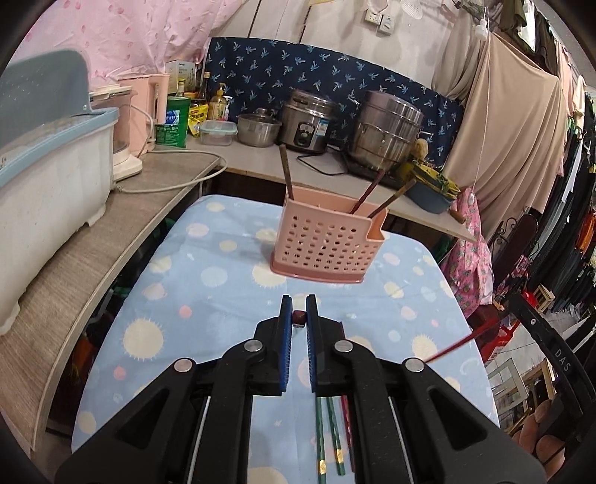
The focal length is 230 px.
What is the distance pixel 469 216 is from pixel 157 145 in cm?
140.8

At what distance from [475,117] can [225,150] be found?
1286mm

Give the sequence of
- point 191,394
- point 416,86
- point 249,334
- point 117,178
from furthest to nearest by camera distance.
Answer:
1. point 416,86
2. point 117,178
3. point 249,334
4. point 191,394

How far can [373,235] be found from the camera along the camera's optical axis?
42.5 cm

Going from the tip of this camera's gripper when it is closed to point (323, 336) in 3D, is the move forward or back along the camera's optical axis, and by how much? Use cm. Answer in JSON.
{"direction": "back", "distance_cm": 4.5}

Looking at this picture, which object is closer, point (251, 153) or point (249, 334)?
point (249, 334)

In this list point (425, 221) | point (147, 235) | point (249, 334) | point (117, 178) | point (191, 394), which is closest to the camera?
point (191, 394)

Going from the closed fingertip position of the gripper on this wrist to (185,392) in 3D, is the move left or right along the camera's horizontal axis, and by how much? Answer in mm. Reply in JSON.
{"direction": "left", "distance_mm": 32}

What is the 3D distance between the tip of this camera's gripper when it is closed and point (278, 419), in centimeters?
20.2

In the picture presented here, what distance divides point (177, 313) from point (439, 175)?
967 millimetres

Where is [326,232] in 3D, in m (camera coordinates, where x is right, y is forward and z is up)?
(0.043, 0.363, 0.014)

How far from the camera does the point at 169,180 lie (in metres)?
0.457

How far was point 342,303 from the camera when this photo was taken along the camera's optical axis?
1.289 feet

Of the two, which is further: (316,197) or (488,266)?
(488,266)

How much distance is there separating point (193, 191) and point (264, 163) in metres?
0.261

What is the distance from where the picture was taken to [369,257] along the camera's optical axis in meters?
0.411

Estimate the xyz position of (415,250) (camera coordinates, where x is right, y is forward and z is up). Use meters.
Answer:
(0.344, 0.617, -0.026)

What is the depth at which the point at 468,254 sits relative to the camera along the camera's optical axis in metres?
0.888

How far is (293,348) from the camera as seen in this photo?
30.4cm

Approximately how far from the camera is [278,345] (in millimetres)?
80

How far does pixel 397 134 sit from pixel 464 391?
0.861m

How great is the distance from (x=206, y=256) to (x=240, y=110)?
1.049 metres

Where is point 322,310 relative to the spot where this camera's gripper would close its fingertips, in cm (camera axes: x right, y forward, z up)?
(4.0, 24.1, -8.2)

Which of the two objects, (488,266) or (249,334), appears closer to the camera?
(249,334)

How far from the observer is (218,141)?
769mm

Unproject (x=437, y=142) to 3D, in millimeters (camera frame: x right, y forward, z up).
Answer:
(762, 1003, 543)

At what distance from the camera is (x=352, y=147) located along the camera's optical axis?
0.905 metres
